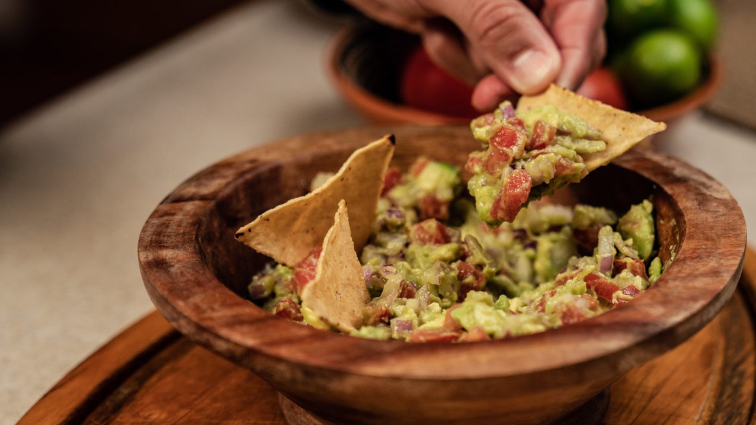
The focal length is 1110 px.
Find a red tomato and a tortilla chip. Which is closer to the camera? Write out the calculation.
Red tomato: at (434, 88), depth ≈ 63.8 cm
Tortilla chip: at (319, 209), depth ≈ 44.3 cm
Compare the depths: 44.3 < 63.8
Answer: tortilla chip
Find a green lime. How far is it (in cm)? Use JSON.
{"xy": [660, 66], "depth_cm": 61.1}
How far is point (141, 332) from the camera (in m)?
0.472
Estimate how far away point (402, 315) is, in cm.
40.2
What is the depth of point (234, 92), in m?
0.815
